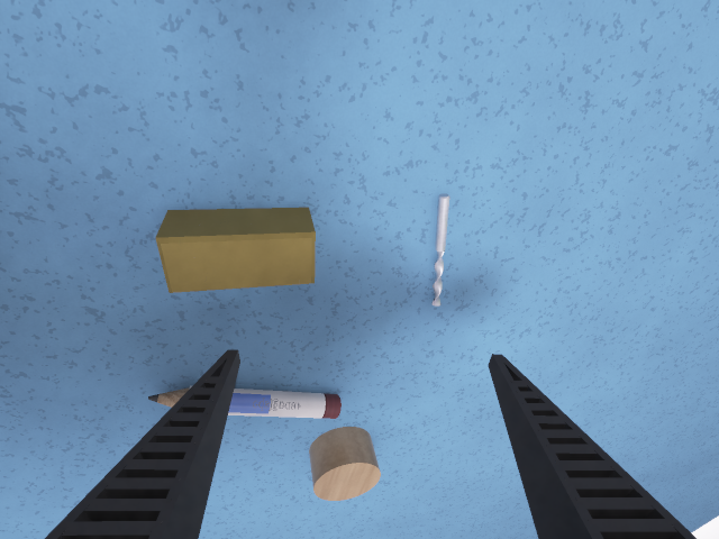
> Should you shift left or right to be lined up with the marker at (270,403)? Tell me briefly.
Confirmed: left.
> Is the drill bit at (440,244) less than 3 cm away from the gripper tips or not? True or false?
false
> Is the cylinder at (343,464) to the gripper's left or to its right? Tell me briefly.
left
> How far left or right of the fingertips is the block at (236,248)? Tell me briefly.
Just about 4.3 cm left.
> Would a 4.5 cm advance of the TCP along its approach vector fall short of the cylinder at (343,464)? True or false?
false
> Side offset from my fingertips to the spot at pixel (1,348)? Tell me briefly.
About 14.7 cm left, I think.
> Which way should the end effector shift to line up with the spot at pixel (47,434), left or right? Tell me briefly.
That's left.
